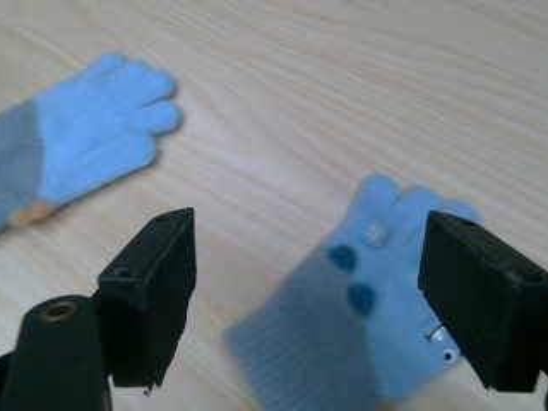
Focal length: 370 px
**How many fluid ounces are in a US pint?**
16 fluid ounces

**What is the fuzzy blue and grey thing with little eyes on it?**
A knitted glove

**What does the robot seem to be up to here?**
Picking up gloves

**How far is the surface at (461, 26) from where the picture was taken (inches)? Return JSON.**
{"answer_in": 9.6}

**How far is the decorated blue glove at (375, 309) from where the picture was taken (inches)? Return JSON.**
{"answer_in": 6.2}

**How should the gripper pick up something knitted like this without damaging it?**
Pinch the fabric gently

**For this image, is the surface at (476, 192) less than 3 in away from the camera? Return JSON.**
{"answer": false}

